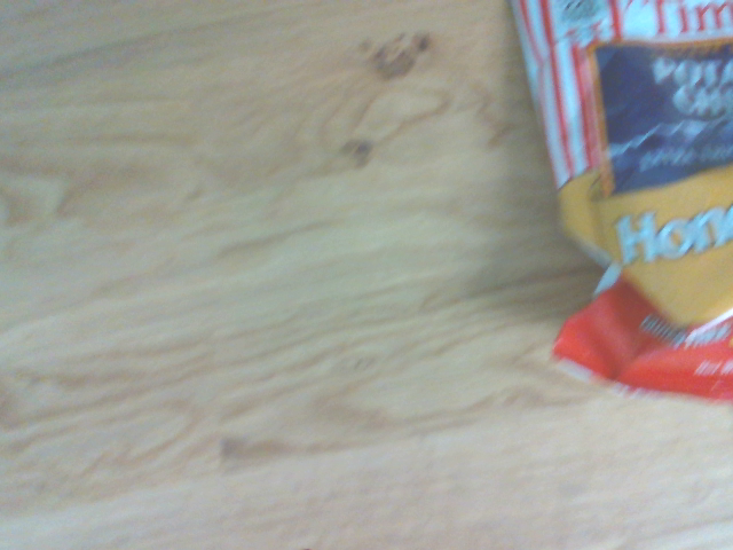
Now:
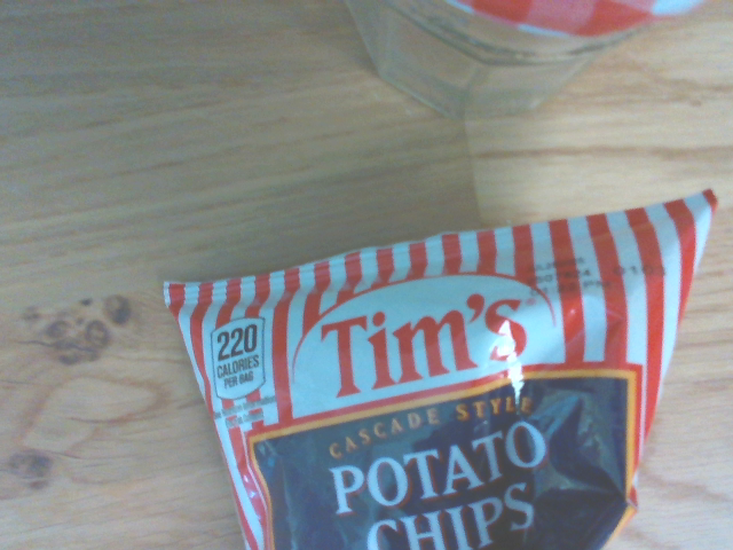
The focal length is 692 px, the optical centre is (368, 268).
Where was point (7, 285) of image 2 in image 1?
[345, 26]
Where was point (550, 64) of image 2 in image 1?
out of view
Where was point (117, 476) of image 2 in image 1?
[415, 157]
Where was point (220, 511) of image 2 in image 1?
[485, 185]
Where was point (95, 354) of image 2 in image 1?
[403, 74]
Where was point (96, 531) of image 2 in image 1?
[401, 195]
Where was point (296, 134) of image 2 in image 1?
out of view
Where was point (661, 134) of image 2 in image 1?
out of view
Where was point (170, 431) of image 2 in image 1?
[451, 128]
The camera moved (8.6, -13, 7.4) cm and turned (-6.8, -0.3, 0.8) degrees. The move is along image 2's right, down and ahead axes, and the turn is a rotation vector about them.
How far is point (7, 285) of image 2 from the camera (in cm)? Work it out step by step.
Same point in image 1: (345, 26)
Lens distortion: small
Corrected for the turn = (345, 26) rotated by (6.8, 0.3, -0.8) degrees = (343, -70)
Parallax in y = -70 - 285 = -355 px
Pixels from centre = -70 - 268 = -338 px
Depth = (focal length * move down - pixels from centre * move ahead) / parallax = (692 * (-13) - (-338) * 7.4) / (-355) = (-8996 - (-2501.2)) / (-355) = -6494.8 / (-355) = 18.3 cm
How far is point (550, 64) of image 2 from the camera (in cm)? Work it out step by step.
Same point in image 1: out of view, so can't triangulate
Depth ~ 13.5 cm
